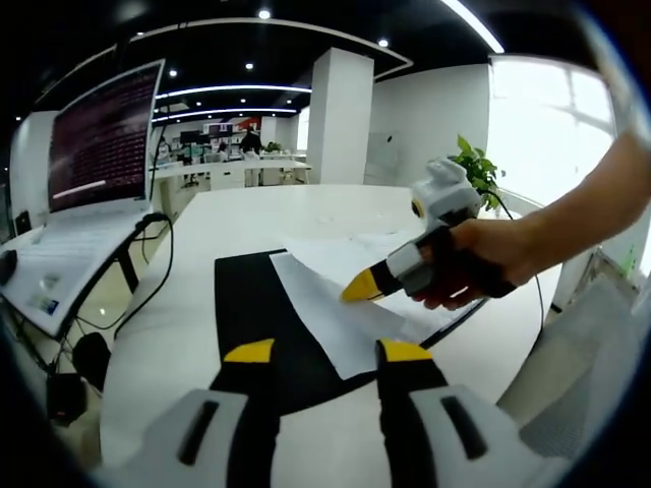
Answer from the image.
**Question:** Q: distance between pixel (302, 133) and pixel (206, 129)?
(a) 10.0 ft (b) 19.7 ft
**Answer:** (a) 10.0 ft

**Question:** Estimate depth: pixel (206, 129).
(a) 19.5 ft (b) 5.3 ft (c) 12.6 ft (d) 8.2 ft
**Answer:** (c) 12.6 ft

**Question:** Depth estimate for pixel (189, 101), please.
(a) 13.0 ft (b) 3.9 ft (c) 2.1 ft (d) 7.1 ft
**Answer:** (a) 13.0 ft

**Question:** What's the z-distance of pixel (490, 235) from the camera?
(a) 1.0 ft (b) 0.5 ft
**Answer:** (b) 0.5 ft

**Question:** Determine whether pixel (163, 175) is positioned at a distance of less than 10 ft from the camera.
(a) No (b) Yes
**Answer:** (b) Yes

